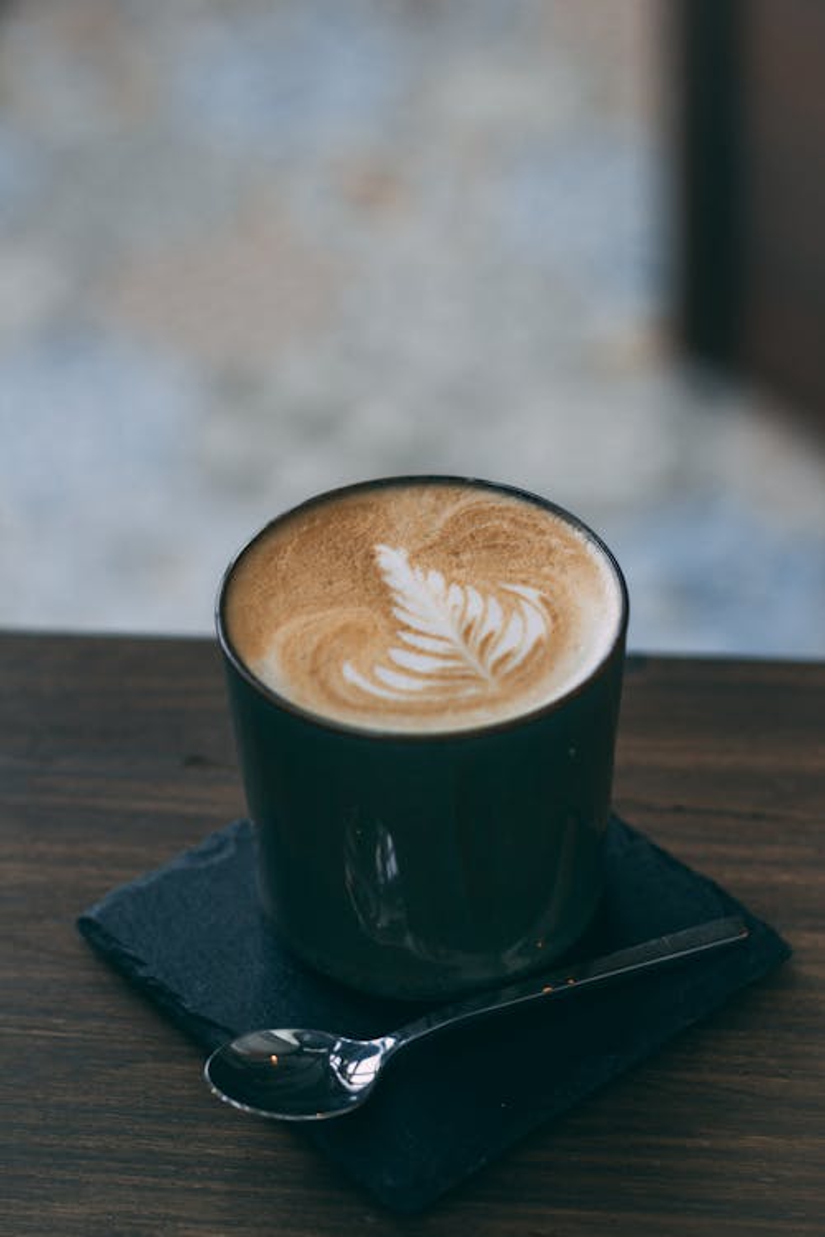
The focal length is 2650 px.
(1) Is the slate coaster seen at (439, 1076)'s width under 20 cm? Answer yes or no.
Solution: Yes.
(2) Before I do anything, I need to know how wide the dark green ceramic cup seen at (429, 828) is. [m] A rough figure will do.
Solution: Approximately 0.07 m.
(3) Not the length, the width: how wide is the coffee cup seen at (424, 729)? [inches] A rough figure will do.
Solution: It measures about 3 in.
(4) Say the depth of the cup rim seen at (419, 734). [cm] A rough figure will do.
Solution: Looks like 49 cm.
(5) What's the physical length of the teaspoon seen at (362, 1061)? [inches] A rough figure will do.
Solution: Maybe 4 in.
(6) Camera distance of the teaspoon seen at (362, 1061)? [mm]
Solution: 518 mm from the camera.
